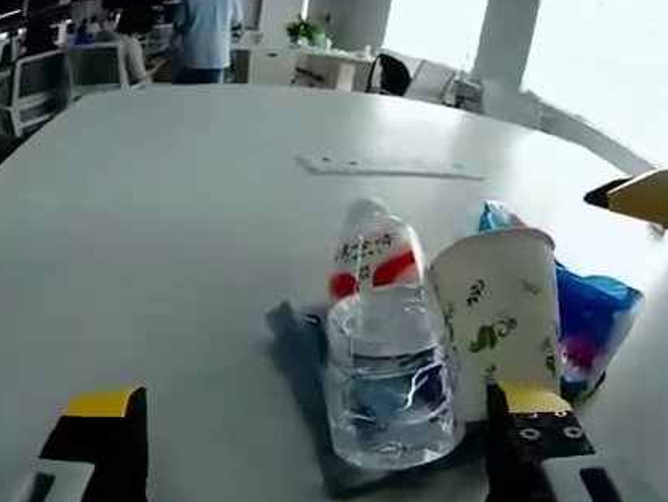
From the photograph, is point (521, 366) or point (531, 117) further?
point (531, 117)

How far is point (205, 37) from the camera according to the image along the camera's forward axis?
6.328 feet

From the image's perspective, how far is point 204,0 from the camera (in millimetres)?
1757

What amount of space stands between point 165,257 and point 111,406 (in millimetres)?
161

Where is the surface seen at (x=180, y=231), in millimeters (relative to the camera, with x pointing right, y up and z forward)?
(-122, 15, 250)

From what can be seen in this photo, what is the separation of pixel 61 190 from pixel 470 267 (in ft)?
1.233

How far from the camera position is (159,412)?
0.133m

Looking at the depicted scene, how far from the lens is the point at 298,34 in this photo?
2995 millimetres

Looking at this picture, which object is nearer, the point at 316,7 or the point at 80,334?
the point at 80,334

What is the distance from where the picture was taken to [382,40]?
397.4 cm

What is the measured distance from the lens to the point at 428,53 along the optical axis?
129.14 inches

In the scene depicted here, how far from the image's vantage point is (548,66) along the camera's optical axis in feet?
6.575

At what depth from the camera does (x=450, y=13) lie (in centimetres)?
280.3

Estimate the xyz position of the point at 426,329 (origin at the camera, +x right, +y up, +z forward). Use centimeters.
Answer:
(4.1, -3.4, 14.2)

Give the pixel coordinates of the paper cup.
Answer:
[495, 323]

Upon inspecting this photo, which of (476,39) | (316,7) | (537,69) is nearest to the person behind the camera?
(537,69)

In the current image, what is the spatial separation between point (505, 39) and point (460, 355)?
3.201m

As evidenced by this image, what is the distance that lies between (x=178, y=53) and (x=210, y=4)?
448 mm
